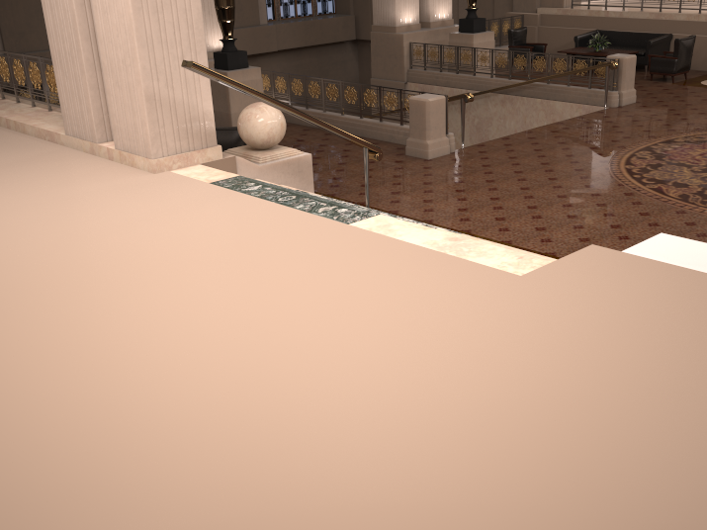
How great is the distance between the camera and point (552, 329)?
14.8 ft

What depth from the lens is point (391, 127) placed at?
13.2 metres

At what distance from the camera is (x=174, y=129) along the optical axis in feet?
26.5

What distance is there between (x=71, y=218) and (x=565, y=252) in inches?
178

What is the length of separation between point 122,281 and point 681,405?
340cm

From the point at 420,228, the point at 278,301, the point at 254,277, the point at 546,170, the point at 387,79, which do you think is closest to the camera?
the point at 278,301

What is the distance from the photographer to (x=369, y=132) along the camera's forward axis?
13557 millimetres

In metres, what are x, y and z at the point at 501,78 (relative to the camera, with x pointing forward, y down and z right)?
(16.85, -3.55, 2.84)

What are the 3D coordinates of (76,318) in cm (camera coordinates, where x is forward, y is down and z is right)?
(495, 31, -156)

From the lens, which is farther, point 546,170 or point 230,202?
point 546,170

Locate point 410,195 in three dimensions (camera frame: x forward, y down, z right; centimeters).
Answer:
(1052, -83, 69)

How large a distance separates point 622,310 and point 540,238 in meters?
4.18

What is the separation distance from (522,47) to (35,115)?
12.0 metres

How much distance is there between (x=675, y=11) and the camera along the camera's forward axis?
19.1 metres

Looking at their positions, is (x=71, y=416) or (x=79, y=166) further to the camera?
(x=79, y=166)

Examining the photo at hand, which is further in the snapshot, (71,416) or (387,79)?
(387,79)

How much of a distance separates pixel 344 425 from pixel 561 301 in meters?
1.74

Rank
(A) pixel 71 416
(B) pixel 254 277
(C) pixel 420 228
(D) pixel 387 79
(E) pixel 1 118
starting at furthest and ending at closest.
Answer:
1. (D) pixel 387 79
2. (E) pixel 1 118
3. (C) pixel 420 228
4. (B) pixel 254 277
5. (A) pixel 71 416

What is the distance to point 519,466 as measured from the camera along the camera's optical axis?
11.0 feet

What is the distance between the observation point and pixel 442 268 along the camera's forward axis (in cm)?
544

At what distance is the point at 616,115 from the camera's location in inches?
569

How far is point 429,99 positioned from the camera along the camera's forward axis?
1194cm

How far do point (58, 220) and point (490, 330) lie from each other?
377 centimetres
